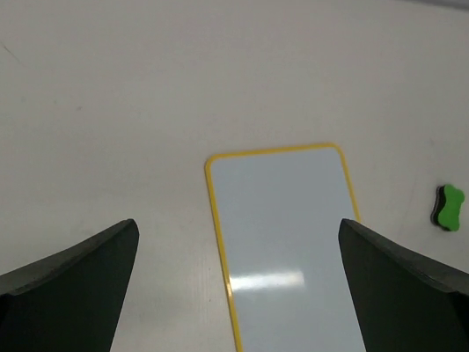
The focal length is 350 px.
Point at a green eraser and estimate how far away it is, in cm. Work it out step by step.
Position in the image: (445, 215)
Opposite edges: (435, 205), (460, 209)
Apparent size = sqrt((460 - 435)^2 + (209 - 205)^2) = 25 px
Physical size: about 3.9 cm
Depth = focal length * physical size / apparent size = 350 * 3.9 / 25 = 54.6 cm
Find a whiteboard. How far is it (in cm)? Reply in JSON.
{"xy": [281, 200], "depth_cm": 47.3}
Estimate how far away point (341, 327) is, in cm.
45.0
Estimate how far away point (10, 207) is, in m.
0.388
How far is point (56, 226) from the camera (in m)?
0.396
